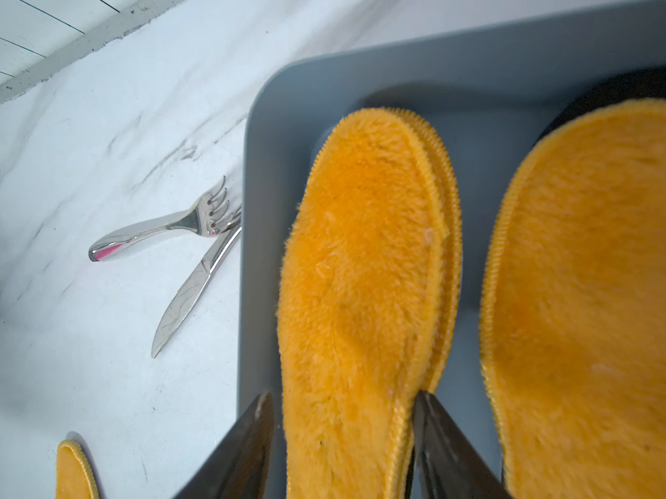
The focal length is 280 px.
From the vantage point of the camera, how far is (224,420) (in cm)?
19.5

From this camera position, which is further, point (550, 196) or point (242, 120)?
point (242, 120)

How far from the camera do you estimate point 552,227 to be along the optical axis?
89 millimetres

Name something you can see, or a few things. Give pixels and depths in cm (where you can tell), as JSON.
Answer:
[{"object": "fork", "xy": [192, 221], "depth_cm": 19.6}, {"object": "blue-grey storage box", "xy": [257, 173]}, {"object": "knife", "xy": [189, 293], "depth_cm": 20.2}]

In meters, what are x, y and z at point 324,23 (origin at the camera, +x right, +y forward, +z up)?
(-0.004, 0.145, 0.109)

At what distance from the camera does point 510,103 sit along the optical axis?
10.5 centimetres

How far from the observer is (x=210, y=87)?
0.18 m

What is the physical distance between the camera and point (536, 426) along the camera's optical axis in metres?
0.09

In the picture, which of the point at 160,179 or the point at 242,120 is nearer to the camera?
the point at 242,120

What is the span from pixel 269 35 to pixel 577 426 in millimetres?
214

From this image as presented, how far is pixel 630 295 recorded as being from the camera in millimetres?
79

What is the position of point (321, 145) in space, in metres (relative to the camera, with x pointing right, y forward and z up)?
(-0.006, 0.144, 0.050)

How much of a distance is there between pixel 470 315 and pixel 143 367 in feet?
0.82

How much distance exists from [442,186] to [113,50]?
0.28 m

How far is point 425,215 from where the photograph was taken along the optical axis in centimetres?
9.3

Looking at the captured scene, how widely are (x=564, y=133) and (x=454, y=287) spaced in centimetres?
5.8

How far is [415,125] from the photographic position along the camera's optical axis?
4.06 inches

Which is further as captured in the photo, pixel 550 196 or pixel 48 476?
pixel 48 476
